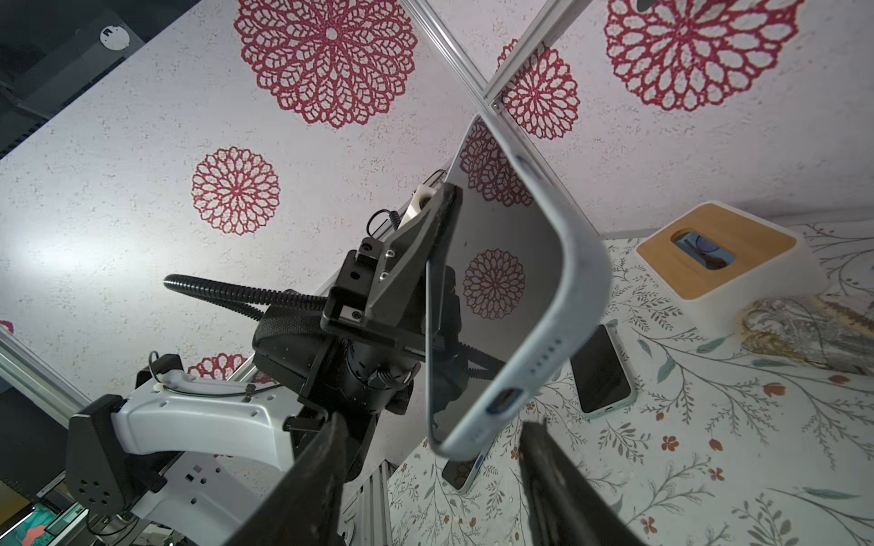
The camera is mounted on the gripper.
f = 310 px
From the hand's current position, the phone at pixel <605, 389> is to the right.
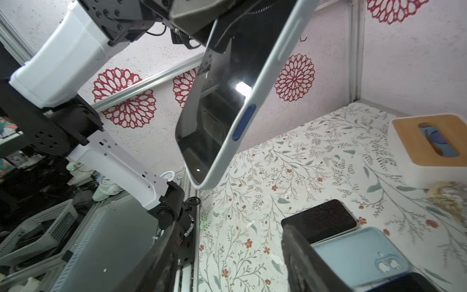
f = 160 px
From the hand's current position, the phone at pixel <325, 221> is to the right.
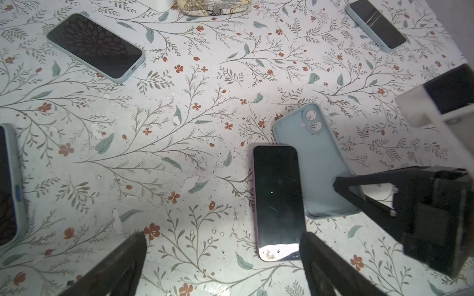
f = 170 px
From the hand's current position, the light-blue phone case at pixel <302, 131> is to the right.
